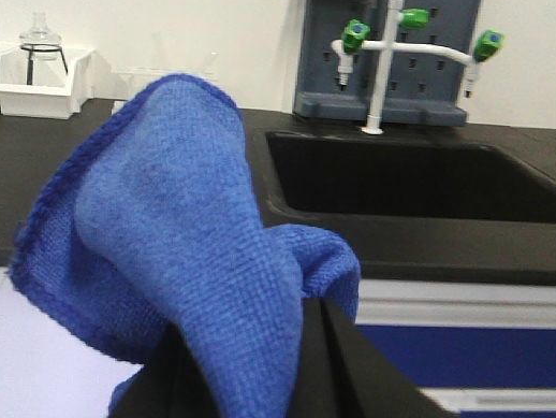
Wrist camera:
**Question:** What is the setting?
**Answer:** A lab-like room with a sink

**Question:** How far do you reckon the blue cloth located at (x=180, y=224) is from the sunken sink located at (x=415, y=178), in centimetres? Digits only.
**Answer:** 114.9

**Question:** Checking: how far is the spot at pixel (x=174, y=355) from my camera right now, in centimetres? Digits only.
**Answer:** 9.8

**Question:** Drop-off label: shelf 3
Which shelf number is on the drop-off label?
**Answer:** The drop-off label says shelf 3.

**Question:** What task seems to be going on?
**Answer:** A gripper seems to be holding up a cloth near a sink counter.

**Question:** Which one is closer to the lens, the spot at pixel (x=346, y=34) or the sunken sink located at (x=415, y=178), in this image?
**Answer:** spot at pixel (x=346, y=34)

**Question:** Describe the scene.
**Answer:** A crumpled blue cloth is held up close to the camera, with dark gripper fingers below it. Behind it is a dark counter with a black sink and a white tap fitting with green ends. Below the counter are white and blue cabinet fronts, and a clear glass item stands at the back left.

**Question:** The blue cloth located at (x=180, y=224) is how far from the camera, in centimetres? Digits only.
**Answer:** 11.1

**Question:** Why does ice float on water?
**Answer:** Ice floats because it is less dense than liquid water.

